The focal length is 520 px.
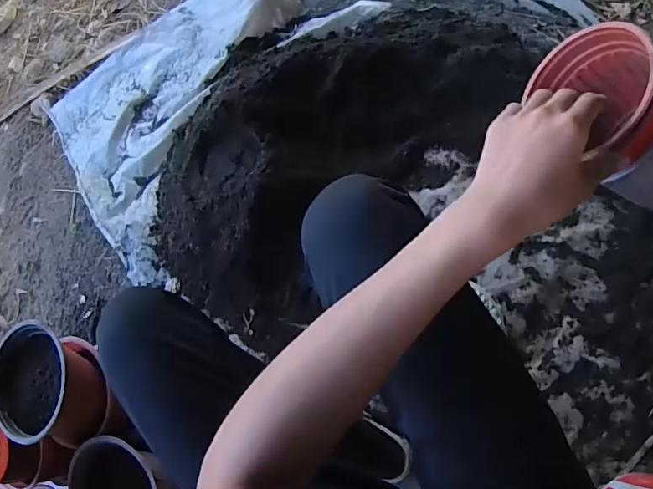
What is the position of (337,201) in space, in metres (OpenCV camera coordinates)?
(0.010, -0.038, 0.468)

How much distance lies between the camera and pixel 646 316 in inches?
32.62

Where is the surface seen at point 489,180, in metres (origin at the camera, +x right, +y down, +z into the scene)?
(0.116, -0.047, 0.357)

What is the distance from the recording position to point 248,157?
963 millimetres

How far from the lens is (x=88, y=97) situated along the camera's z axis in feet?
4.239

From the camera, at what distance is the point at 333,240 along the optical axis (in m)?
0.468

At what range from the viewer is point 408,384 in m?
0.455

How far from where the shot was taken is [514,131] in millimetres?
366

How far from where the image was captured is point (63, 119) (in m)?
1.277

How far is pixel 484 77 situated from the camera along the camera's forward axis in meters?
1.026

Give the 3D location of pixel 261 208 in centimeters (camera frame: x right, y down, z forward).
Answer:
(-11.9, -6.4, 93.3)

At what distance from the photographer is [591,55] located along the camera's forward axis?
0.498 metres

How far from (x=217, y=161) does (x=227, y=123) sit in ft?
0.245
